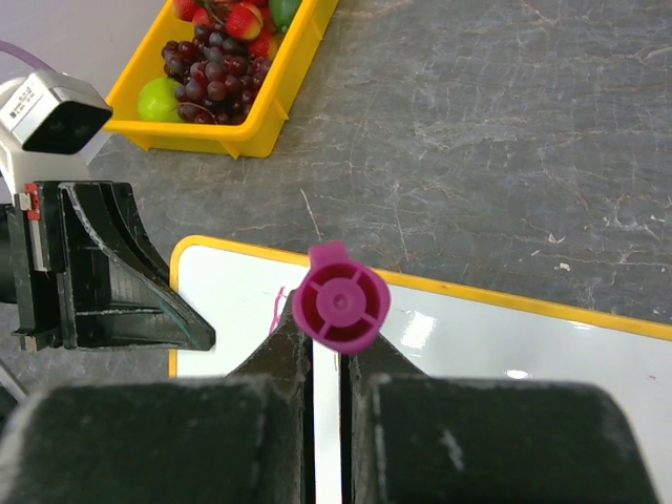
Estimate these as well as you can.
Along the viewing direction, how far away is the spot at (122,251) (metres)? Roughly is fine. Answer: ~0.24 metres
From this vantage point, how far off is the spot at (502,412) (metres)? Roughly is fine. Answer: ~0.03 metres
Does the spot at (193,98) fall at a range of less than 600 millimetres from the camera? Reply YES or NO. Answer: YES
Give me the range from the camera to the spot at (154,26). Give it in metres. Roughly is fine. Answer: ~0.55 metres
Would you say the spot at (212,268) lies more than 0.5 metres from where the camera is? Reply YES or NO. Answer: NO
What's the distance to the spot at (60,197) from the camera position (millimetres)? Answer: ~226 millimetres
